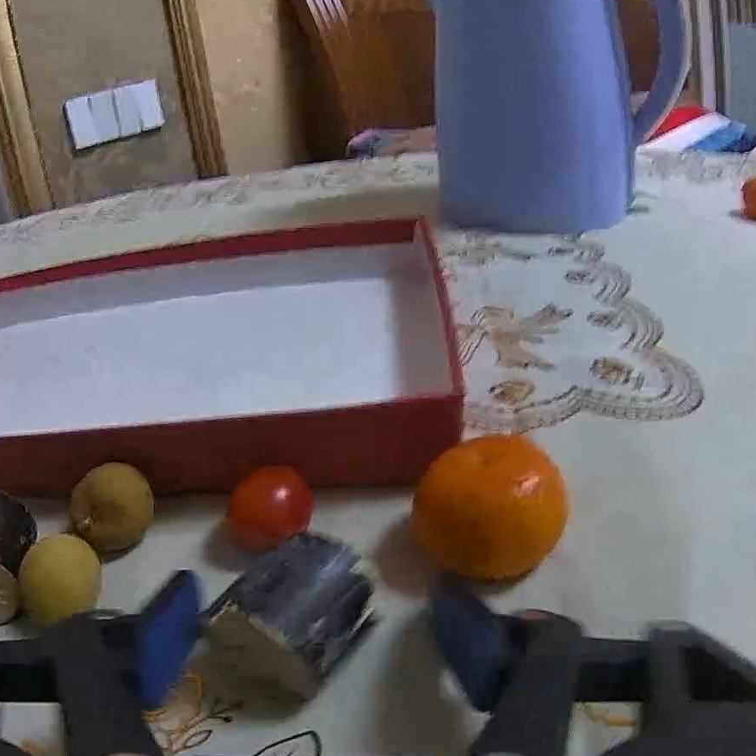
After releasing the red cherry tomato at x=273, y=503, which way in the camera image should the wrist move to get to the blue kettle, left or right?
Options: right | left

right

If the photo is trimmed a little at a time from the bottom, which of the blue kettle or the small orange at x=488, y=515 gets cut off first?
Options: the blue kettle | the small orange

the small orange

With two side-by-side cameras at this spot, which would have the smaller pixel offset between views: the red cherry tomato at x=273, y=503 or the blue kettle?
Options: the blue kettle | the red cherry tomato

the blue kettle

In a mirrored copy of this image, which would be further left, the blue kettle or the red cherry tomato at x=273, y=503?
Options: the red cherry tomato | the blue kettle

the blue kettle

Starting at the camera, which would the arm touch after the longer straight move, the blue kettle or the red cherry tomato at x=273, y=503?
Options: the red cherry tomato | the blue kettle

the blue kettle

